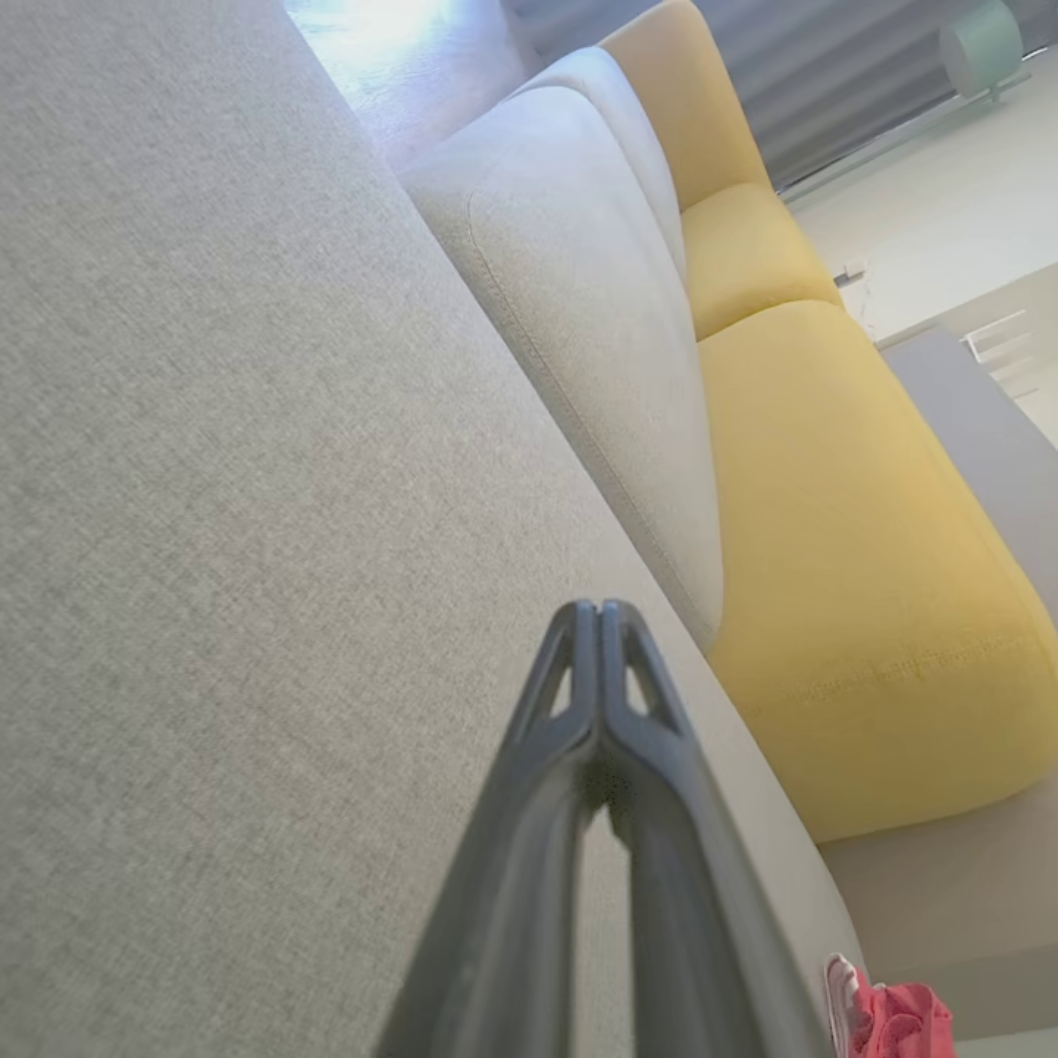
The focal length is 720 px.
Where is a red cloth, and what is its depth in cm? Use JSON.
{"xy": [902, 1019], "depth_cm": 47.1}
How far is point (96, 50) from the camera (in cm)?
20.8
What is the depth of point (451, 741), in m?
0.234
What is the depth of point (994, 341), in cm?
182.8
